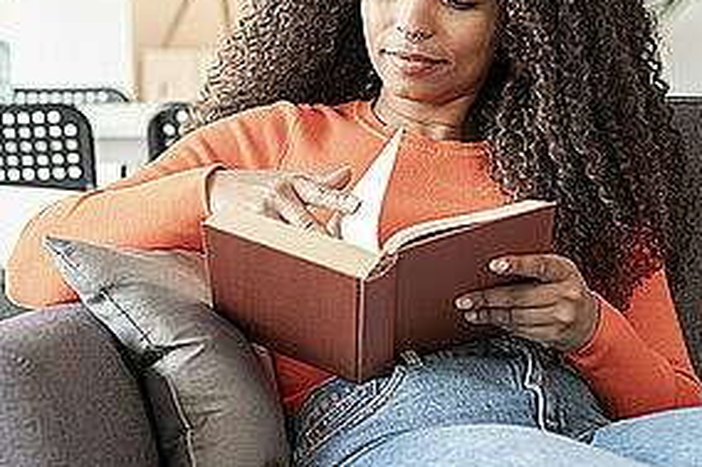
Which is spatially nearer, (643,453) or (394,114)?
(643,453)

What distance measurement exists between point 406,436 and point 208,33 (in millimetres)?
3356

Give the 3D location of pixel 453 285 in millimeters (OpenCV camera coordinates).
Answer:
(94, 47, 1674)

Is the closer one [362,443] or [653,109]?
[362,443]

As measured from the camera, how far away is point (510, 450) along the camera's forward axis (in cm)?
155

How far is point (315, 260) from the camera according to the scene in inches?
62.2

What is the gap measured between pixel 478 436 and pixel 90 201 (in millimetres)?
541

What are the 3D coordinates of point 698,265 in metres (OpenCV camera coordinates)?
(0.41, 0.04, 2.15)

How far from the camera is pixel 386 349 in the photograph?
1.68 m

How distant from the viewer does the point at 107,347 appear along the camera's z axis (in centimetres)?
168

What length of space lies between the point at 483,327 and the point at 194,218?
0.31 m

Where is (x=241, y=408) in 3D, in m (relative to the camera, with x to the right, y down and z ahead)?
(-0.10, 0.16, 1.69)

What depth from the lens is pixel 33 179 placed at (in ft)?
9.79

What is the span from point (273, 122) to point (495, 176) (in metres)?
0.25

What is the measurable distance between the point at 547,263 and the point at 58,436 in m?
0.49

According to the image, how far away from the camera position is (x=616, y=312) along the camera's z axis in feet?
6.10

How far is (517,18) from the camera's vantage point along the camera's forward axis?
1963mm

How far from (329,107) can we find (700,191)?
1.49ft

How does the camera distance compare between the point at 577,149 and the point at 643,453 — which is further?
the point at 577,149

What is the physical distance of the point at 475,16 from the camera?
6.41 ft

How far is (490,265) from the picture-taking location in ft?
5.50
